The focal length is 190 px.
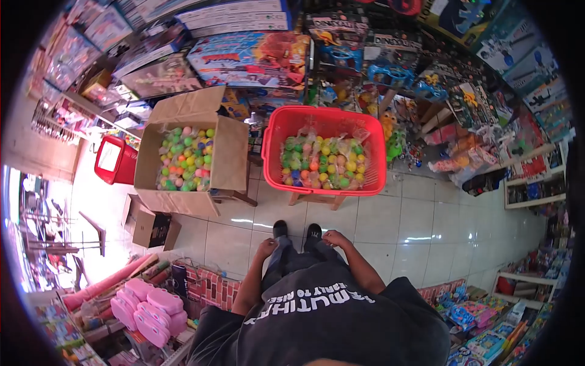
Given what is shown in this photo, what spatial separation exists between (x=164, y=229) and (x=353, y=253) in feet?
4.703

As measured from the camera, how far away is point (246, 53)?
1.500 feet

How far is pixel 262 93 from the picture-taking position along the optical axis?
780 millimetres

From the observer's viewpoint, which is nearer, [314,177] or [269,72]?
[269,72]

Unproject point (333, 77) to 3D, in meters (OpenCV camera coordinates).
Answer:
(0.248, -0.661, 1.020)

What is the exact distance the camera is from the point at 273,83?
59.7cm

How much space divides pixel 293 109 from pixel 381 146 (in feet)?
1.115

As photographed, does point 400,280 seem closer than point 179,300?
Yes

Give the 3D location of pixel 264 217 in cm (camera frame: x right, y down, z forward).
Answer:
(-22.6, 26.5, 145.0)

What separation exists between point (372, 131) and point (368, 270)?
1.566ft

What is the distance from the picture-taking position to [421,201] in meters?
1.343

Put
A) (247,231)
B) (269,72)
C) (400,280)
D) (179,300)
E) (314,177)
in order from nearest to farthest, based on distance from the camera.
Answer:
(400,280) → (269,72) → (314,177) → (179,300) → (247,231)

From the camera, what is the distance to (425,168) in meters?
1.368

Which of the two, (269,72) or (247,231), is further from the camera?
(247,231)

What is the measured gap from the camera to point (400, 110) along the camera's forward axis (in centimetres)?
122.3

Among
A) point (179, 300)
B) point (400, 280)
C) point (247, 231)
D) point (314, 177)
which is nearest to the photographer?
point (400, 280)

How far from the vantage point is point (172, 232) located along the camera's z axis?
1.335 meters

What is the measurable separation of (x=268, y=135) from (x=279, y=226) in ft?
2.971

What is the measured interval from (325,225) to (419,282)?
1.072 m

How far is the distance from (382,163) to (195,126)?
741mm

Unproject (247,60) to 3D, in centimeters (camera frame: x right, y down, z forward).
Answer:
(-14.5, -38.9, 48.8)

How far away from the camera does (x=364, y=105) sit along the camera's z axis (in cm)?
80.8

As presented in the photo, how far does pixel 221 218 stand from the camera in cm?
145.8
